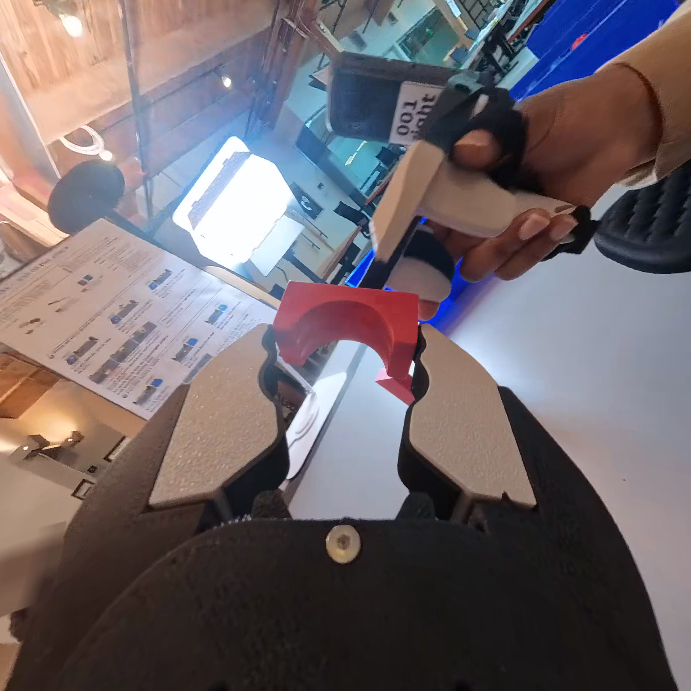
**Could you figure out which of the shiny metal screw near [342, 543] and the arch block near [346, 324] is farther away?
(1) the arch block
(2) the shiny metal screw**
(1)

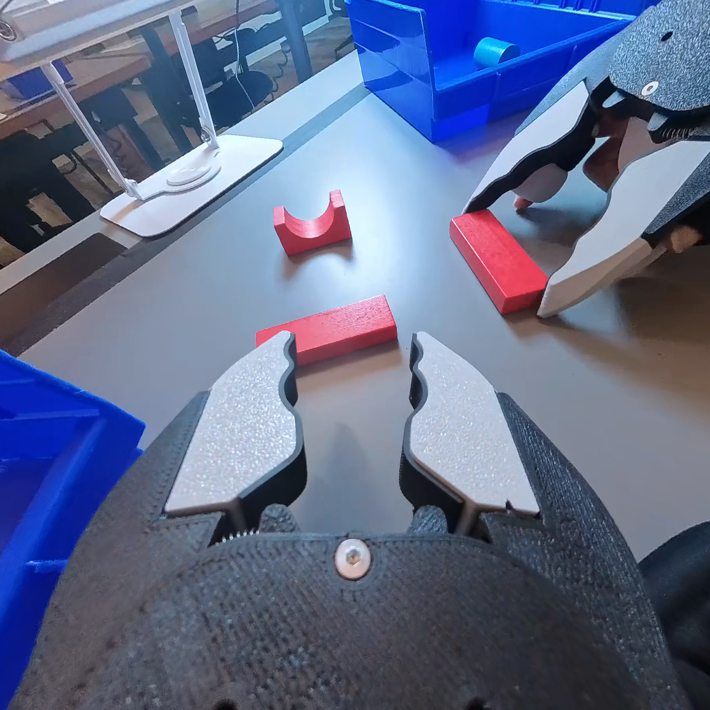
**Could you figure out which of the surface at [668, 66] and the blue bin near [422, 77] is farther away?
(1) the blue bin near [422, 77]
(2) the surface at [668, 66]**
(1)

